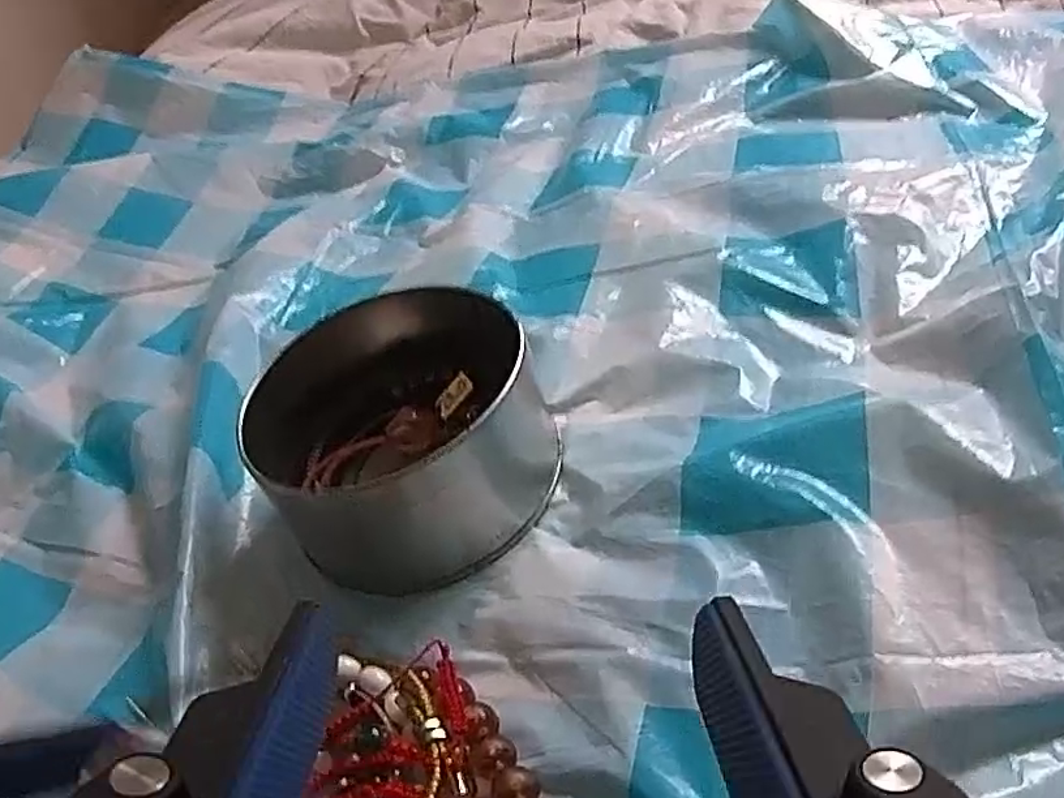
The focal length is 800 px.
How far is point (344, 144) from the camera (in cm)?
54.7
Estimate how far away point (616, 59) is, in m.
0.55
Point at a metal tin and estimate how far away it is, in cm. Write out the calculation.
Location: (449, 511)
Endpoints: (282, 515), (530, 366)
Size in pixels = √((530 − 282)² + (515 − 366)²) = 289 px
Actual size ≈ 8.6 cm
Distance = focal length × actual size / size in pixels = 800 × 8.6 / 289 = 23.8 cm
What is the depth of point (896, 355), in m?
0.25
